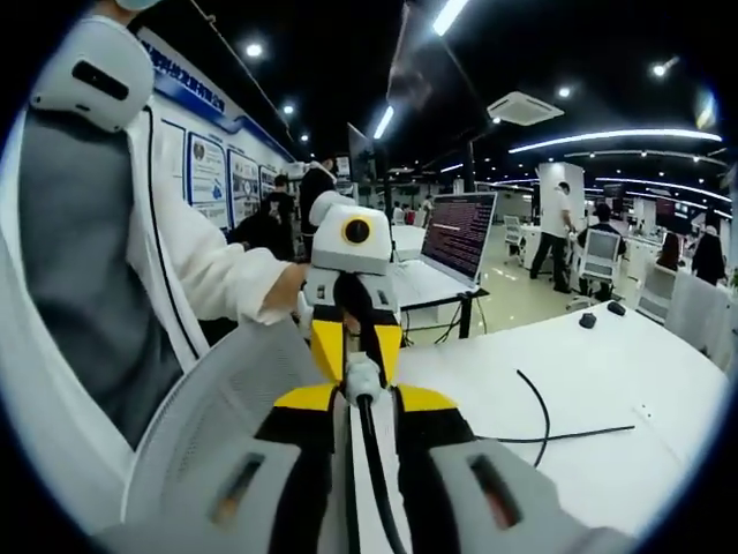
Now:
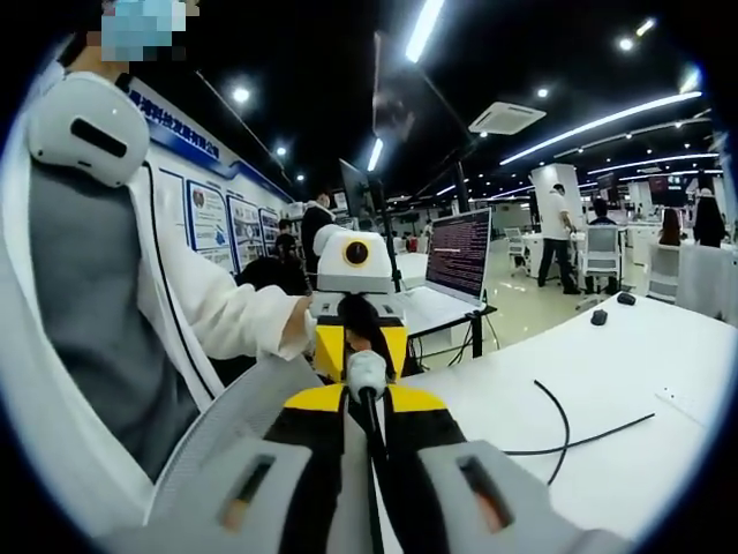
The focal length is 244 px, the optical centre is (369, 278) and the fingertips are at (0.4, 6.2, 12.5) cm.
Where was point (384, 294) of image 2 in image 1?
[380, 276]
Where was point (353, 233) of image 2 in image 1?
[355, 209]
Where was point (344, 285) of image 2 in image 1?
[340, 263]
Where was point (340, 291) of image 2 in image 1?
[336, 269]
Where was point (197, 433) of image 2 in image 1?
[180, 395]
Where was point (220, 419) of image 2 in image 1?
[204, 381]
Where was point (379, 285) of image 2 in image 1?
[376, 266]
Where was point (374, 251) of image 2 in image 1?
[375, 230]
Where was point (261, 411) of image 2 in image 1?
[244, 369]
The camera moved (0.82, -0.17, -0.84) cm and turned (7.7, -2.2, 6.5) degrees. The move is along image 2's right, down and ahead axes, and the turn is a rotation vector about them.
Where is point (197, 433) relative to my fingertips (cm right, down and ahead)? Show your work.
In image 1: (180, 395)
Lens distortion: too large to triangulate
Depth by eye ≈ 14.7 cm
Right of the camera ≈ -15.8 cm
Down from the camera ≈ 14.2 cm
Offset = (right, down, depth) - fingertips = (-15.8, 14.2, 14.7) - (0.4, 6.2, 12.5) = (-16.2, 8.0, 2.2) cm
Between the fingers? no
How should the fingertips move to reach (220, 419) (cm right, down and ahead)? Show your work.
In image 1: (204, 381)
Lens distortion: too large to triangulate
Depth by eye ≈ 18.4 cm
Right of the camera ≈ -15.2 cm
Down from the camera ≈ 14.4 cm
Offset = (right, down, depth) - fingertips = (-15.2, 14.4, 18.4) - (0.4, 6.2, 12.5) = (-15.6, 8.2, 5.9) cm
Between the fingers? no
